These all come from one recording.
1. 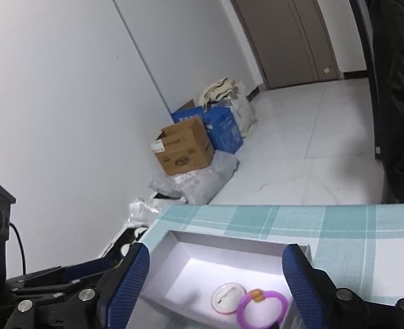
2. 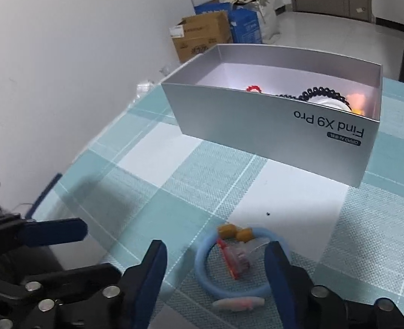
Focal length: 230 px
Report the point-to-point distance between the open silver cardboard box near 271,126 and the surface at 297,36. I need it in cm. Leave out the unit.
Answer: 168.3
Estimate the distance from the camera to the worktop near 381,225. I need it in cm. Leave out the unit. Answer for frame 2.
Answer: 12.0
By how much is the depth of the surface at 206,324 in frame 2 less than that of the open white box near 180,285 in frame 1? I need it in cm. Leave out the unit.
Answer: 16.6
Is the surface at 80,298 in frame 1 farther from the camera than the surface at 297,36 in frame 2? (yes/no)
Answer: no
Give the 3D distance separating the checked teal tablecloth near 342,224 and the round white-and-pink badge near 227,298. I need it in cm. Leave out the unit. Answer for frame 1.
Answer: 17.1
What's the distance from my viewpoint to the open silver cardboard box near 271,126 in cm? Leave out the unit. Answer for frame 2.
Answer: 16.3
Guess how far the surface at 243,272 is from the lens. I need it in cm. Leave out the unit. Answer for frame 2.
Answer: 13.2
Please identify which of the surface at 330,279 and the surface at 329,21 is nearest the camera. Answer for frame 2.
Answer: surface at 330,279
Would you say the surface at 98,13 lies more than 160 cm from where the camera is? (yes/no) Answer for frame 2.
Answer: no
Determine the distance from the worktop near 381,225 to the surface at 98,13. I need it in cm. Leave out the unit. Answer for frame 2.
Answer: 112.9
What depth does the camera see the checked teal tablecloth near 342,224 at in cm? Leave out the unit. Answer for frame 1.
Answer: 24.8
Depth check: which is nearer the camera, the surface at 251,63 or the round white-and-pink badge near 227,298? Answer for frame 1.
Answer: round white-and-pink badge near 227,298
